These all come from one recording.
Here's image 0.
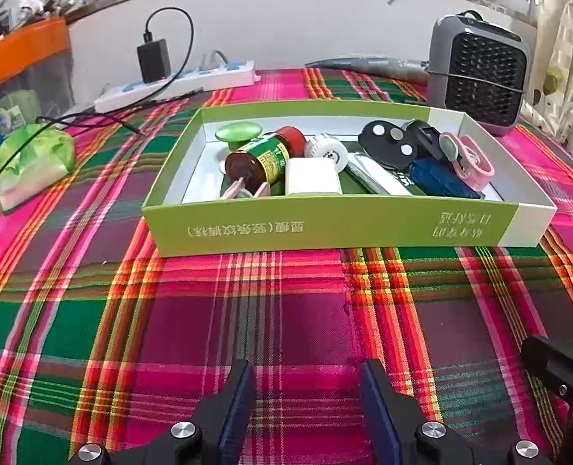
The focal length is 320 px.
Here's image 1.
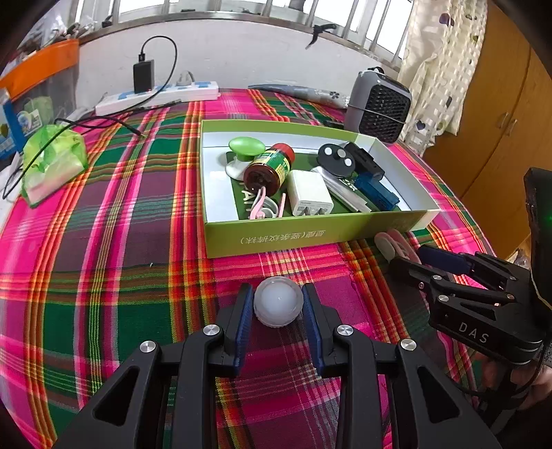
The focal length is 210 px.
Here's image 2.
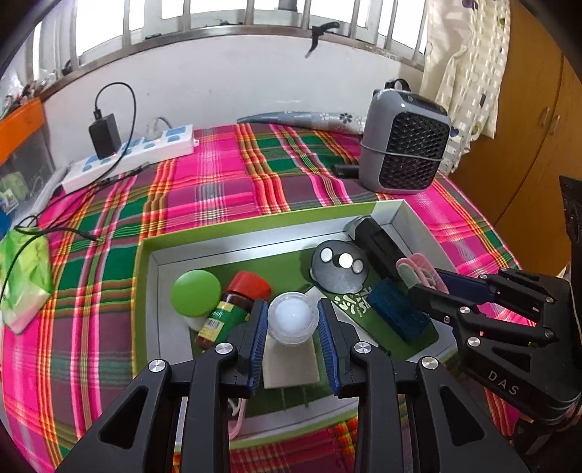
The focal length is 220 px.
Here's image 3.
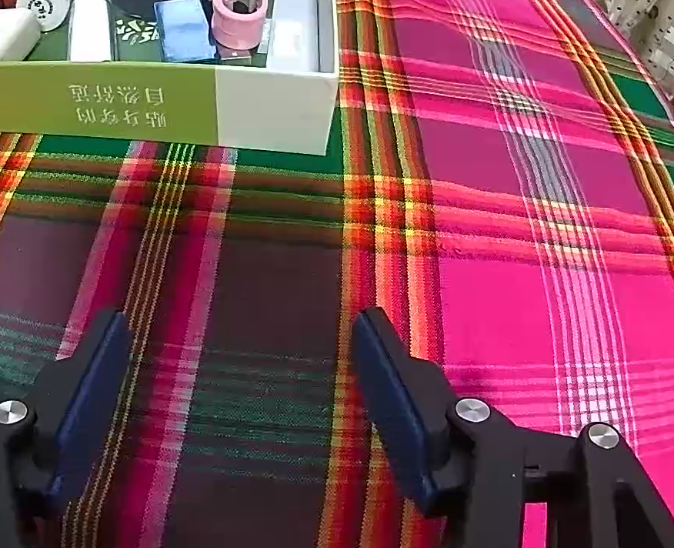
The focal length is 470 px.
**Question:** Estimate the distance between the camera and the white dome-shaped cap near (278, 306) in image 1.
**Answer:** 10.9 centimeters

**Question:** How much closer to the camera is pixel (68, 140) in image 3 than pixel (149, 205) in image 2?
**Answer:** 6.7 centimeters

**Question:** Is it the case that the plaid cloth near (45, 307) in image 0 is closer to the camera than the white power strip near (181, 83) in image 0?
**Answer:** yes

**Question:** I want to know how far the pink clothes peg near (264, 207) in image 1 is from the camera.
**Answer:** 16.1 centimeters

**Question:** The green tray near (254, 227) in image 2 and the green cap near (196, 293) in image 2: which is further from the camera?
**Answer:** the green tray

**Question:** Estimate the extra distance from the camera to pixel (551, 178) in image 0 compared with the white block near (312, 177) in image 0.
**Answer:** 5.9 centimeters

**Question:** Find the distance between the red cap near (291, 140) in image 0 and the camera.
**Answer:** 21.1 centimeters

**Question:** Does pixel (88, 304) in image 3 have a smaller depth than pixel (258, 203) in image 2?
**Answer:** yes

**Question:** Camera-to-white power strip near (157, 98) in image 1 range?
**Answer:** 28.7 centimeters

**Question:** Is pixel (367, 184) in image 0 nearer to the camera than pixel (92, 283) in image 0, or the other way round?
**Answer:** pixel (92, 283) in image 0

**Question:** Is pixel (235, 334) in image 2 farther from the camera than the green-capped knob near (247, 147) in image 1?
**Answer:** no

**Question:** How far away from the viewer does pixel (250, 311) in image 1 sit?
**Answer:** 10.2 centimeters

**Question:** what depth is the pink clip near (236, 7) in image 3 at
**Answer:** 16.0 centimeters

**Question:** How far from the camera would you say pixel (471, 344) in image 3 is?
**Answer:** 13.5 centimeters

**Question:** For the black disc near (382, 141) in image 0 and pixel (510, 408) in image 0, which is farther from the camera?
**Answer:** the black disc near (382, 141) in image 0

